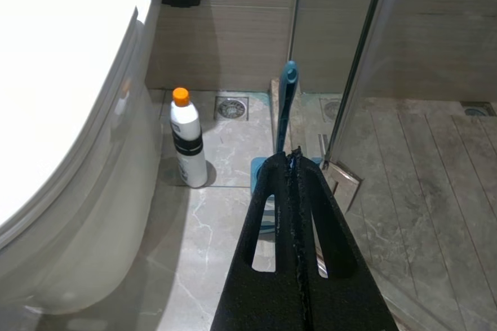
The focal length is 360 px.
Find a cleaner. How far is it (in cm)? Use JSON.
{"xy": [189, 137], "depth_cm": 76.2}
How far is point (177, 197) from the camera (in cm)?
88.9
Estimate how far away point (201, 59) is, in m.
1.026
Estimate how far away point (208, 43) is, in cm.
98.5
